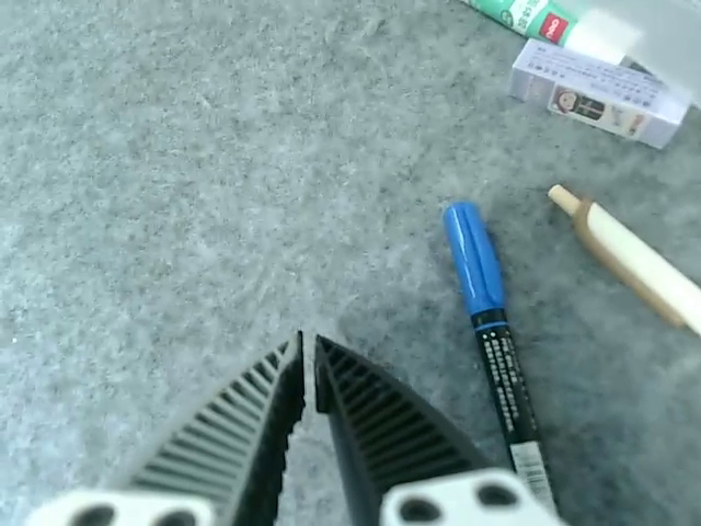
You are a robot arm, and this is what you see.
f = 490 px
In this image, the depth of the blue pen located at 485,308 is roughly 16.2 cm.
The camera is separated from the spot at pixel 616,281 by 16.7 cm.
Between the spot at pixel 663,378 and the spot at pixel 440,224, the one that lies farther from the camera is the spot at pixel 440,224.
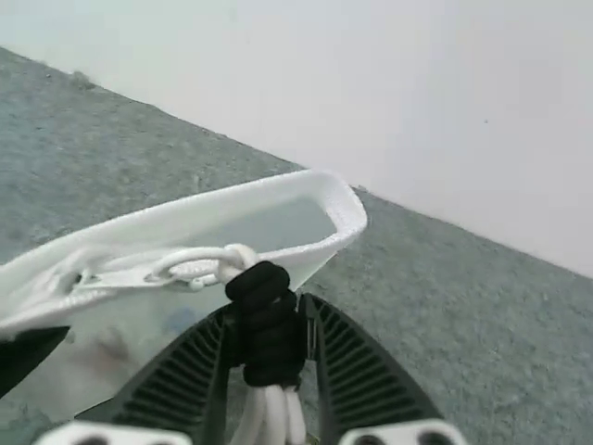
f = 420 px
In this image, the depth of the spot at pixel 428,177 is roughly 47.9 cm.
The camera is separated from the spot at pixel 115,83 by 53.5 cm.
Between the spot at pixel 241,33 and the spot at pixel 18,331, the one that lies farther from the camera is the spot at pixel 241,33.
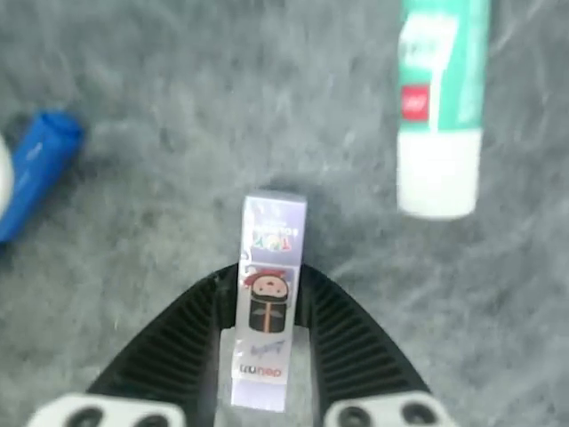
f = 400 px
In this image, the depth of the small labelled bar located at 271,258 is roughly 10.9 cm.
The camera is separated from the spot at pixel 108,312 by 13.0 cm.
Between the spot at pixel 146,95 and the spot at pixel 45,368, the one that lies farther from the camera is the spot at pixel 45,368.
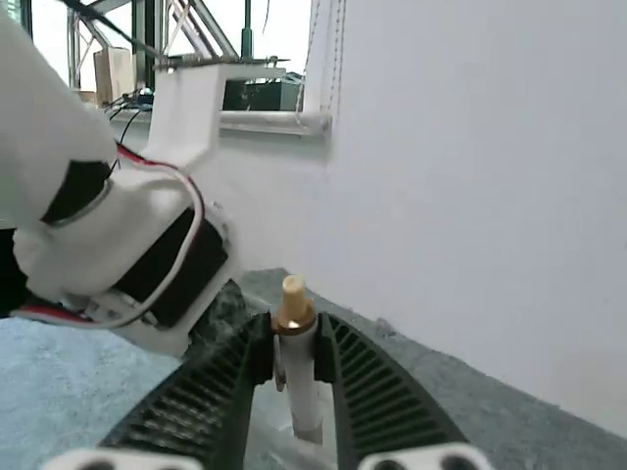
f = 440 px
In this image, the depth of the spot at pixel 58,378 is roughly 38.6 cm.
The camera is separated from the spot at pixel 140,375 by 39.7 cm.
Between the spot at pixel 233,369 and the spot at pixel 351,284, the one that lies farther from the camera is the spot at pixel 351,284.
